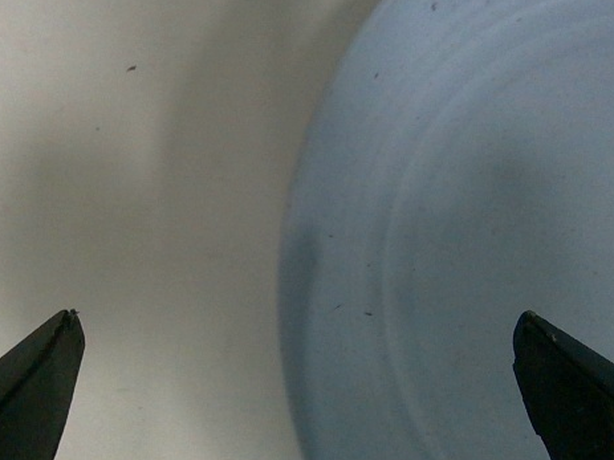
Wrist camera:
Does reaching the round matte light blue plate at (479, 210) mean moving the hand left or right? right
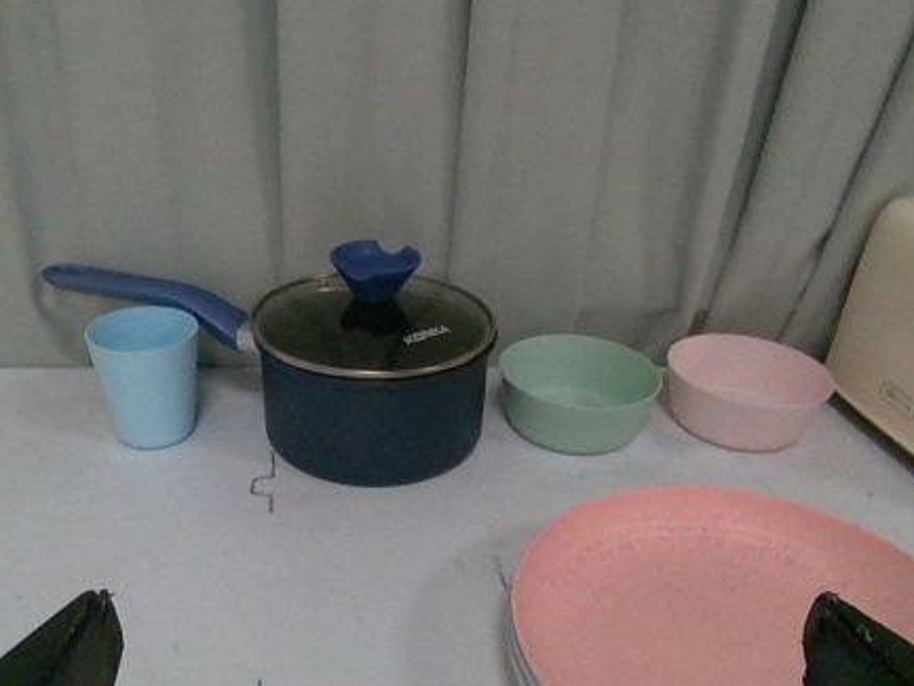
Does reaching the pink plate at (727, 651) mean moving the hand left or right? right
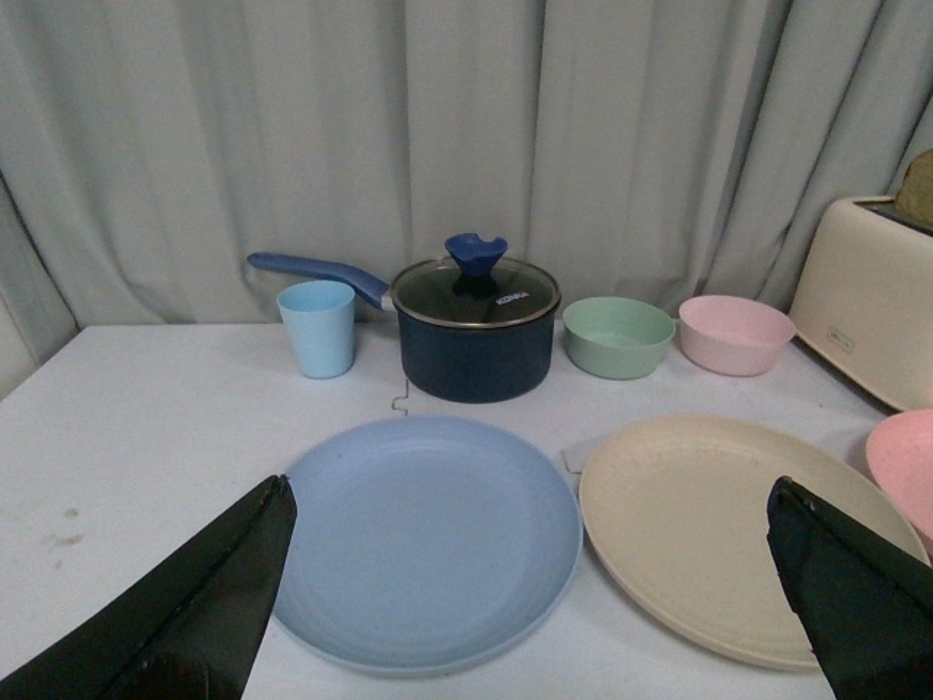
Does reaching the blue plate at (423, 541) mean moving the hand left or right? left
